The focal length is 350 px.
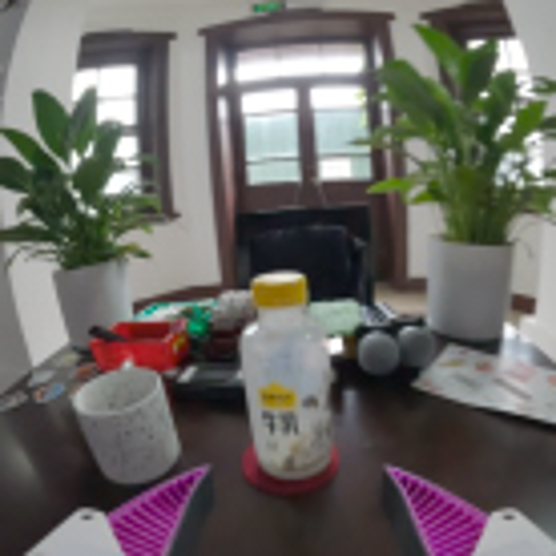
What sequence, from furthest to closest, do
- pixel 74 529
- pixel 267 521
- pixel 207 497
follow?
pixel 267 521
pixel 207 497
pixel 74 529

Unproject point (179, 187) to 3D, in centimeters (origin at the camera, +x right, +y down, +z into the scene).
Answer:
(-99.7, -94.7, 342.5)

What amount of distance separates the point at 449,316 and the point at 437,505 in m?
0.484

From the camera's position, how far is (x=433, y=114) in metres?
0.488

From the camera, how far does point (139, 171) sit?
332.0cm

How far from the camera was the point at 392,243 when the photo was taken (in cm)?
339.0

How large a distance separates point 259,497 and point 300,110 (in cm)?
370.6

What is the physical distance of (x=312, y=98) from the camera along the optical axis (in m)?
3.366

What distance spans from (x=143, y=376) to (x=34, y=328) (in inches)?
46.46

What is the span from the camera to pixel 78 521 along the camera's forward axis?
0.077 metres

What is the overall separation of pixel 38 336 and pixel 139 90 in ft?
10.212

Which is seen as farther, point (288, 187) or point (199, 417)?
point (288, 187)

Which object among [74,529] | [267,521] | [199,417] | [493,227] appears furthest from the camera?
[493,227]

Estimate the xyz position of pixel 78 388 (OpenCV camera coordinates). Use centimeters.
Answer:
(-30.5, 15.5, 45.3)

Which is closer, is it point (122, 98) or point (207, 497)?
point (207, 497)

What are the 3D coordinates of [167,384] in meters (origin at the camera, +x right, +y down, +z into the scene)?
(-0.154, 0.142, 0.454)

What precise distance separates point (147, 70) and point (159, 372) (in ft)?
12.649

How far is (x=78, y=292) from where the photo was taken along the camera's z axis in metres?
0.575

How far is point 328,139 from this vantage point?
3.457 meters

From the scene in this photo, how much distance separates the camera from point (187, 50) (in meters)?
3.055

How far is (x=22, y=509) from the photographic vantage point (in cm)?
20.7

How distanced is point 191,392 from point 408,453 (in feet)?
0.878

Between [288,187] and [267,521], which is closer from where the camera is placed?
[267,521]
